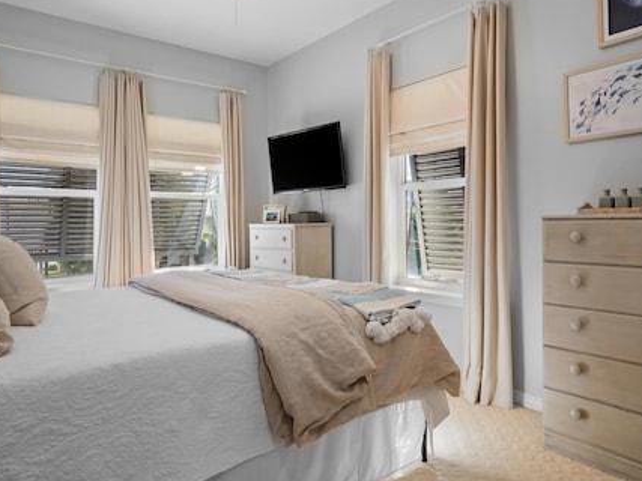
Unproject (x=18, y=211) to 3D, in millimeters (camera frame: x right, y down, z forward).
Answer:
(-2425, -240, 3727)

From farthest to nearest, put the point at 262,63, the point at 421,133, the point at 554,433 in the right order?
the point at 262,63 → the point at 421,133 → the point at 554,433

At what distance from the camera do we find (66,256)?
3.95 meters

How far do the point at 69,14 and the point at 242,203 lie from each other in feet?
7.06

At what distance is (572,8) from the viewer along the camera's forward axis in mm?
2434

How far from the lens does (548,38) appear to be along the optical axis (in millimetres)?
2537

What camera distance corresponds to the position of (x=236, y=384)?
146 centimetres

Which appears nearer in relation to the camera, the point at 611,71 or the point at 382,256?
the point at 611,71

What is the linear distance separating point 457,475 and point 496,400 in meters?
0.89

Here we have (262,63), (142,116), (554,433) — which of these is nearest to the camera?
(554,433)

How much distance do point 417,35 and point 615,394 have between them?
2.59 m

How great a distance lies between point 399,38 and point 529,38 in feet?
3.47

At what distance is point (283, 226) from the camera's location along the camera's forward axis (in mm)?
3974

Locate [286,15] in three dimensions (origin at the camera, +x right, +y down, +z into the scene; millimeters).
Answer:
(-281, -1843, 3713)

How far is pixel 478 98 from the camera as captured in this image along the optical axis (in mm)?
2777

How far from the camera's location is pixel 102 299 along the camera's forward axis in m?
2.27

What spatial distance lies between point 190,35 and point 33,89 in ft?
4.42

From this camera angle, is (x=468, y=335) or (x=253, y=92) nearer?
(x=468, y=335)

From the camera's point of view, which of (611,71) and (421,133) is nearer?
(611,71)

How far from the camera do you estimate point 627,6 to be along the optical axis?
221cm

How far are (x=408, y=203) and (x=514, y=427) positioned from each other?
175 cm

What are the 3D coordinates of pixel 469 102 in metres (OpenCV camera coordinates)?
(0.93, -0.86, 2.83)

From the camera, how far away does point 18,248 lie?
1.87 m
